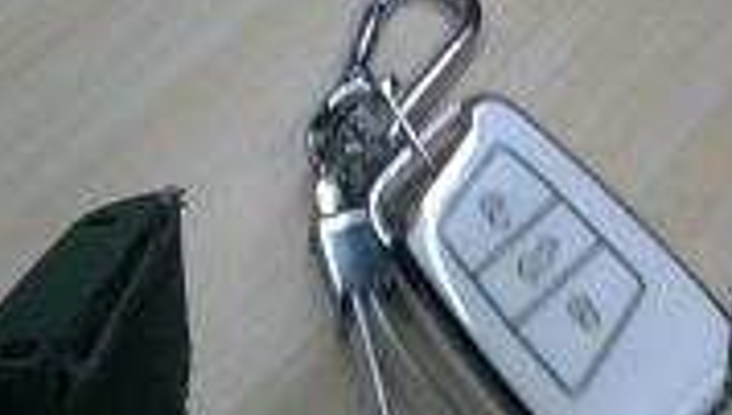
distance from the spot at pixel [594, 338] to the car key at [557, 293]? In millimetres, please.
Answer:
Approximately 9 millimetres.
Could you estimate how far the spot at pixel [573, 18] is from the camera? In millimetres, please.
Answer:
Approximately 184 millimetres.
Straight-line distance, the spot at pixel [573, 18] to the spot at pixel [59, 137]? In millimetres, please.
Answer:
Approximately 105 millimetres.
